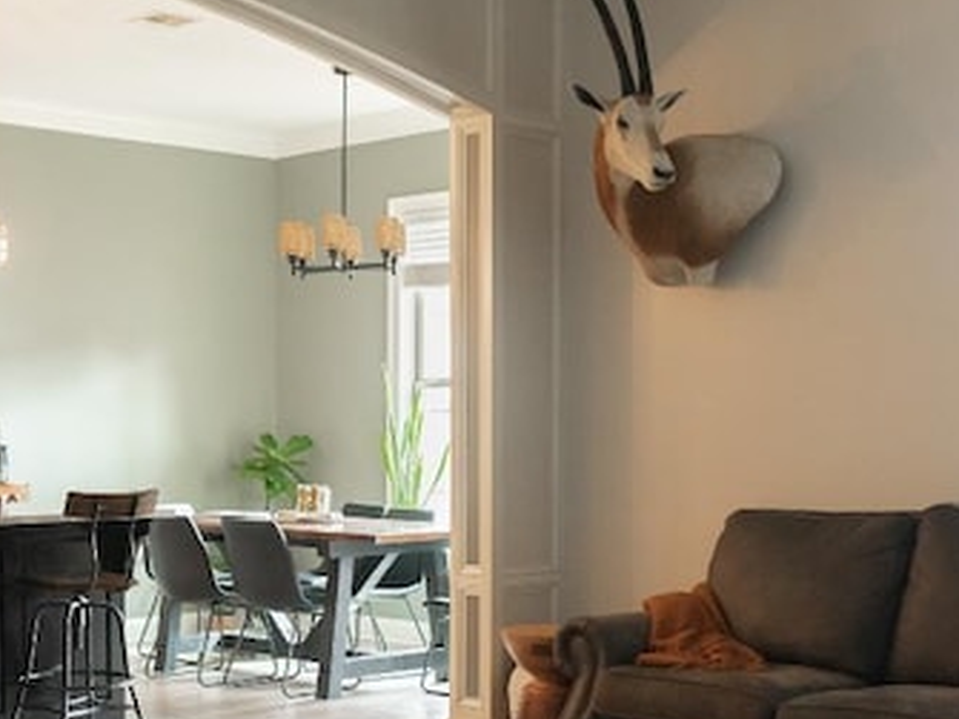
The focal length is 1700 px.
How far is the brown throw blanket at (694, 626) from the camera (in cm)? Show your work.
Edge pixels: (638, 661), (764, 661)
Physical span: about 39.7 cm
Span in pixels = 764 - 638 = 126 px
Depth = focal length * physical span / span in pixels = 1700 * 39.7 / 126 = 535.6 cm
